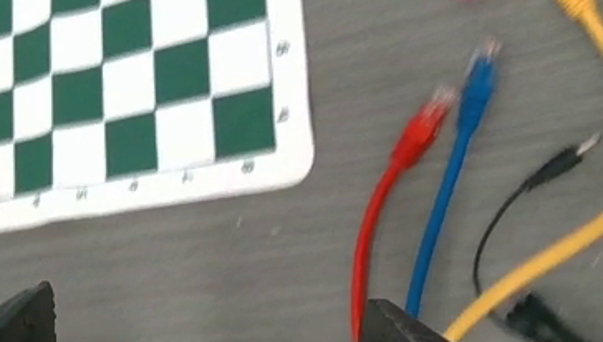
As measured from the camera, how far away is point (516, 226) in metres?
0.336

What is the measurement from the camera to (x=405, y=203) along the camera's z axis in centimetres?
35.5

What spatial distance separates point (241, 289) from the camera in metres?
0.378

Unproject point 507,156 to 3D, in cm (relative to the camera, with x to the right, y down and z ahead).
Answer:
(9.3, -0.6, 34.2)

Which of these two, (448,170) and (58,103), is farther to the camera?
(58,103)

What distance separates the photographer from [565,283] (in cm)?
32.4

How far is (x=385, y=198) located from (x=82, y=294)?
0.626 ft

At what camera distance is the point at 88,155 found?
0.427m

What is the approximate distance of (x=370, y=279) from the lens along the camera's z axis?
0.355 meters

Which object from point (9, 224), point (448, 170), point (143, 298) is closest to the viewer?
point (448, 170)

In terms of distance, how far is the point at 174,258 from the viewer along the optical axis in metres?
0.395

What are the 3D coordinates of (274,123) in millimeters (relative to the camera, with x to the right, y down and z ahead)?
(-16, -25, 386)

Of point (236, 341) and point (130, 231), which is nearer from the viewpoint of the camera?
point (236, 341)

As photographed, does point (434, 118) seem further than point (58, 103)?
No

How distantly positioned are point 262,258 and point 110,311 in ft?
0.333

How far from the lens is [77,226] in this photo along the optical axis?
423 millimetres

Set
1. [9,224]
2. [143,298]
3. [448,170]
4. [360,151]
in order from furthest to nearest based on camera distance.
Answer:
[9,224], [143,298], [360,151], [448,170]

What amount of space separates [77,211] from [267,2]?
16.6 centimetres

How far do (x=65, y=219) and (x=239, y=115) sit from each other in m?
0.130

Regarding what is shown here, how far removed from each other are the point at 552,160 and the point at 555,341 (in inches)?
3.09

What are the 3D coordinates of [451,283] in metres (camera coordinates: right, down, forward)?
(0.068, 0.053, 0.341)

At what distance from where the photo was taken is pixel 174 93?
1.355 ft

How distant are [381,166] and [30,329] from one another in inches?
10.03
